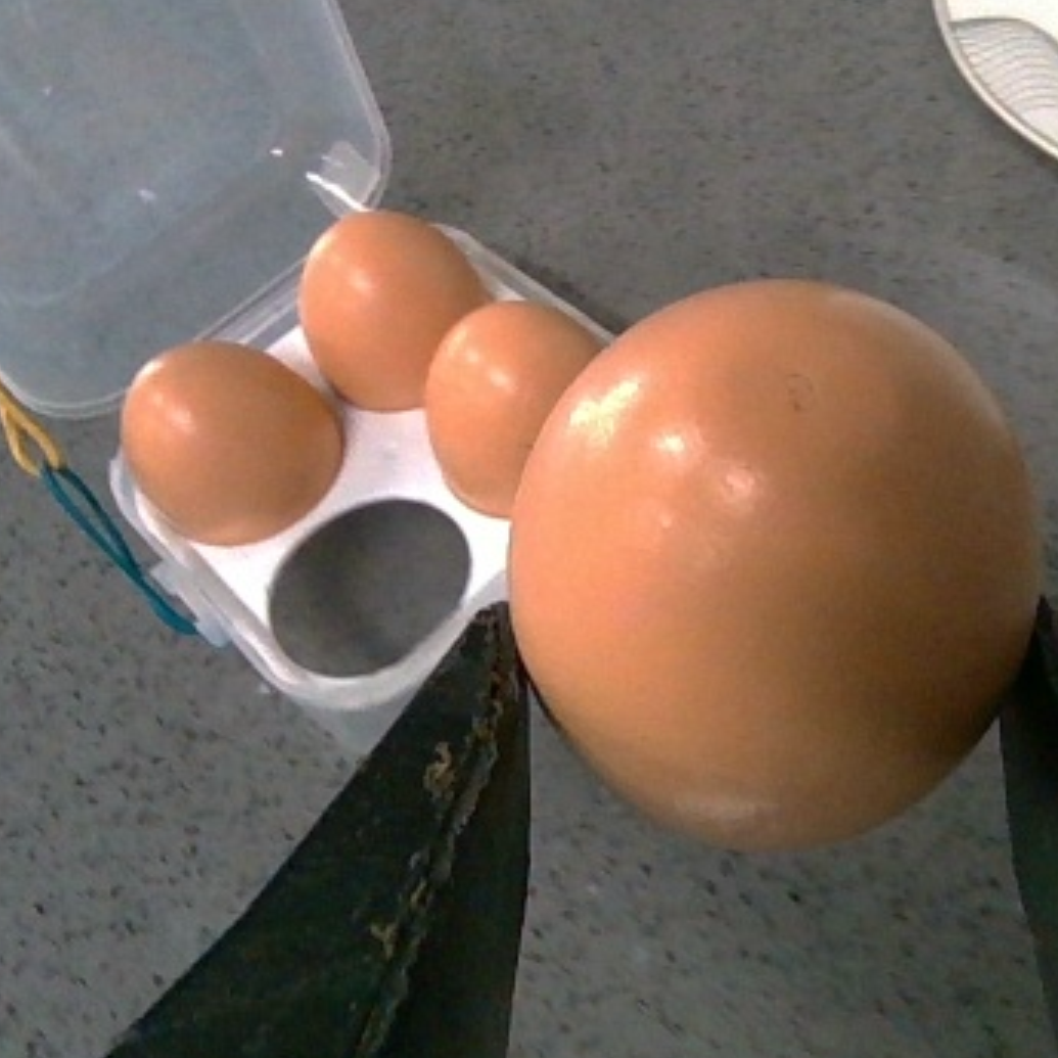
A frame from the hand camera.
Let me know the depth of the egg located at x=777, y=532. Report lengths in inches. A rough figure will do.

3 in

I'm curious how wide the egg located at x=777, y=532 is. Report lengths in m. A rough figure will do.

0.04 m

